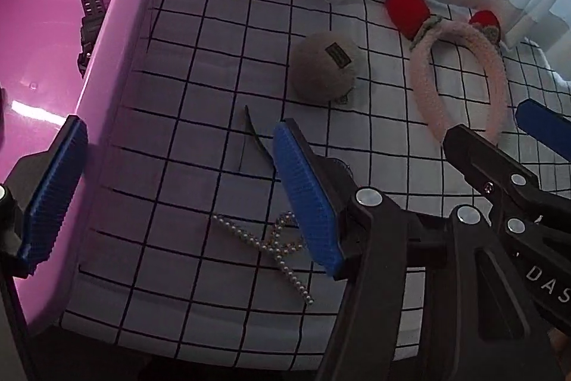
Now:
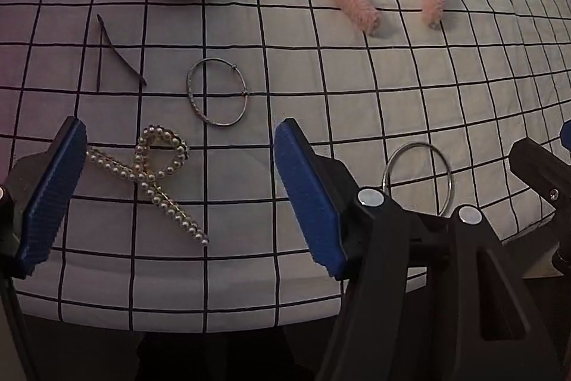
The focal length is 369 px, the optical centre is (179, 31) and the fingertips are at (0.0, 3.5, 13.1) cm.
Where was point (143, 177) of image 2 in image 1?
[272, 250]
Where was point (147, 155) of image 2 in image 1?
[280, 233]
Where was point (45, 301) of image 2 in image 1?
[165, 342]
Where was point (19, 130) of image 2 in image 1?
[161, 196]
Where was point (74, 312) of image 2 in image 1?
[190, 351]
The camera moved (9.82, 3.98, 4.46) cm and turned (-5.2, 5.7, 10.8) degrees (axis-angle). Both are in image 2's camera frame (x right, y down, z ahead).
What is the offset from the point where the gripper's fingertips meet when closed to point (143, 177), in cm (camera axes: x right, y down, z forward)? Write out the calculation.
In image 1: (272, 250)
Lens distortion: too large to triangulate
Depth ≈ 22.5 cm
Right of the camera ≈ -2.4 cm
Down from the camera ≈ 9.4 cm
From the fingertips = (right, down, depth) − fingertips = (-2.4, 9.4, 22.5) − (0.0, 3.5, 13.1) = (-2.4, 5.9, 9.4) cm
Would closing now pinch that exact spot? no
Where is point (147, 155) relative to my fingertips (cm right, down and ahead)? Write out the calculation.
In image 1: (280, 233)
Lens distortion: too large to triangulate
Depth ≈ 23.5 cm
Right of the camera ≈ -2.2 cm
Down from the camera ≈ 8.2 cm
From the fingertips = (right, down, depth) − fingertips = (-2.2, 8.2, 23.5) − (0.0, 3.5, 13.1) = (-2.2, 4.7, 10.4) cm
Would closing now pinch that exact spot? no
